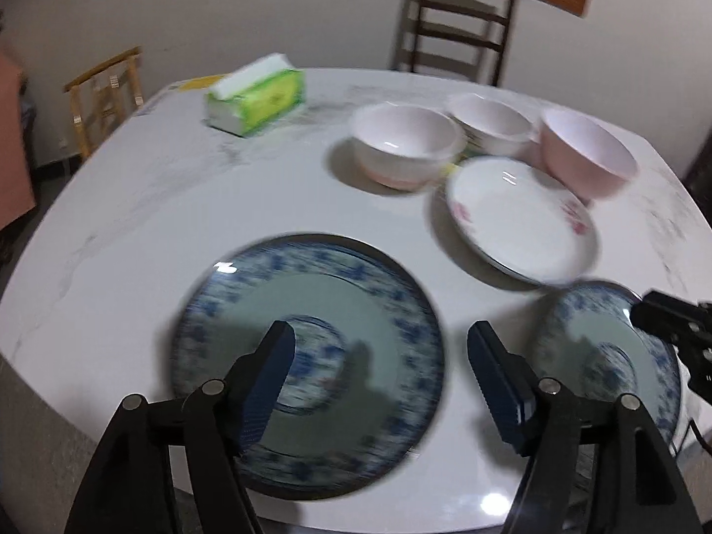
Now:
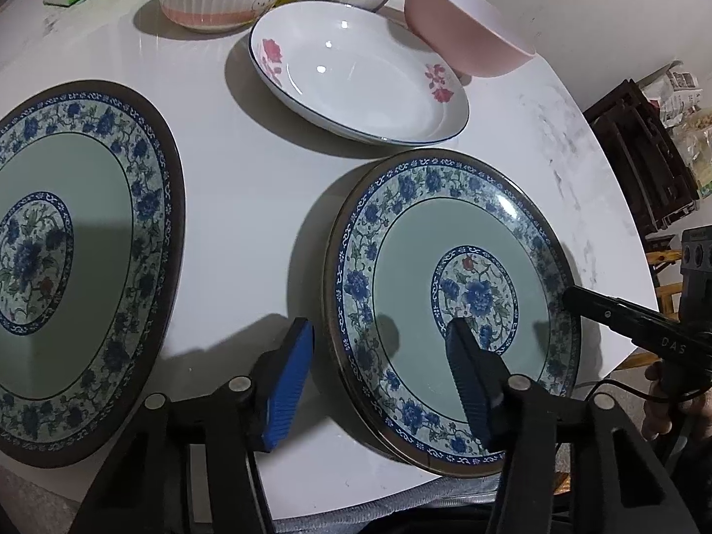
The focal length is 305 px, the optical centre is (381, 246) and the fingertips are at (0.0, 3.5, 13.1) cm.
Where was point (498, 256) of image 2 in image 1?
[624, 348]
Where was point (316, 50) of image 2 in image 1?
[489, 202]
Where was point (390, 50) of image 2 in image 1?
[537, 193]
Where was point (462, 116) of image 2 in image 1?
[594, 244]
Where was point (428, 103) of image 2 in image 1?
[570, 237]
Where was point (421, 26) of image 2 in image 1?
[554, 168]
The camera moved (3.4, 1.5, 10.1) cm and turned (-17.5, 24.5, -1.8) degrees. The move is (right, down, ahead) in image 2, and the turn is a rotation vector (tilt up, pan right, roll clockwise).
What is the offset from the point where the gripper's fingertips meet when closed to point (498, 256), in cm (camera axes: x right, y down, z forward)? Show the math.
In image 1: (624, 348)
Lens distortion: too large to triangulate
Estimated depth ≈ 19.8 cm
Right of the camera ≈ 8.1 cm
Down from the camera ≈ 0.7 cm
Offset = (right, down, depth) - fingertips = (8.1, 0.7, 19.8) - (0.0, 3.5, 13.1) = (8.1, -2.8, 6.7) cm
Would closing now pinch that exact spot? no
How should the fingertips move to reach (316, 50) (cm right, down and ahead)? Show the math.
In image 1: (489, 202)
Lens distortion: too large to triangulate
Estimated depth ≈ 20.2 cm
Right of the camera ≈ -5.2 cm
Down from the camera ≈ -15.6 cm
Offset = (right, down, depth) - fingertips = (-5.2, -15.6, 20.2) - (0.0, 3.5, 13.1) = (-5.2, -19.1, 7.1) cm
Would closing now pinch that exact spot? no
